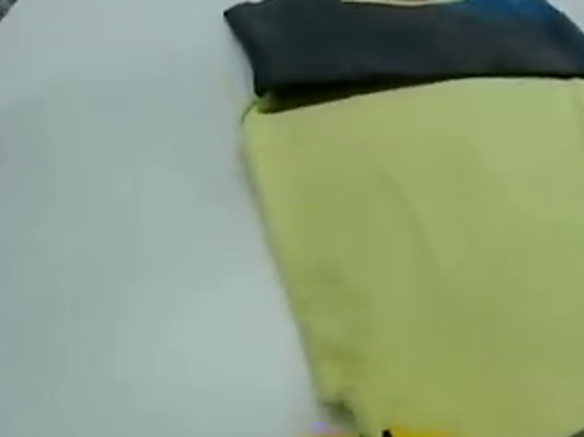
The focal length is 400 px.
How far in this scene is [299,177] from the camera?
0.704 feet

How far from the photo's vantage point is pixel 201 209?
0.686 feet

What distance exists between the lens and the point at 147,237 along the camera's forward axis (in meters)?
0.202

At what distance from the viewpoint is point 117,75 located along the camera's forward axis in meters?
0.291

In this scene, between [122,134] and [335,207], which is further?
[122,134]

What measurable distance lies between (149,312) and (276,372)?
68 mm

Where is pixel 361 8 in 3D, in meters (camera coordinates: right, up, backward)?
(0.054, 0.186, -0.312)

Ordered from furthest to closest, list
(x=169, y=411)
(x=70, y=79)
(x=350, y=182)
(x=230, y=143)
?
(x=70, y=79)
(x=230, y=143)
(x=350, y=182)
(x=169, y=411)

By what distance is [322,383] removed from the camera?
0.504 feet

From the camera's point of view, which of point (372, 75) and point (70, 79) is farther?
point (70, 79)

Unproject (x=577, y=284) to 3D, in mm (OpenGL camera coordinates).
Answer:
(145, -31, -164)

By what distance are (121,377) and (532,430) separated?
179 millimetres

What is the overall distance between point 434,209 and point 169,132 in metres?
0.168

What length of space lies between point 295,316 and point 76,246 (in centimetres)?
13.2

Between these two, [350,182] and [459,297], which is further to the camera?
[350,182]

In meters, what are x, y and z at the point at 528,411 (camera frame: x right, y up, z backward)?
(0.091, -0.075, -0.122)

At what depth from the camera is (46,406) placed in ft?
0.505

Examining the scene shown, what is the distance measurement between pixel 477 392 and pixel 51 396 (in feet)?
0.644

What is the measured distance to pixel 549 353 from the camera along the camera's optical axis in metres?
0.140

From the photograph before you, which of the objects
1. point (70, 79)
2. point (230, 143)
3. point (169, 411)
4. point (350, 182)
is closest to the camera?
point (169, 411)

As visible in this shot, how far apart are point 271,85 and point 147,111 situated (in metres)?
0.090

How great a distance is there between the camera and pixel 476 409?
126 mm

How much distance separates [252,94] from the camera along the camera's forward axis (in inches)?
10.18
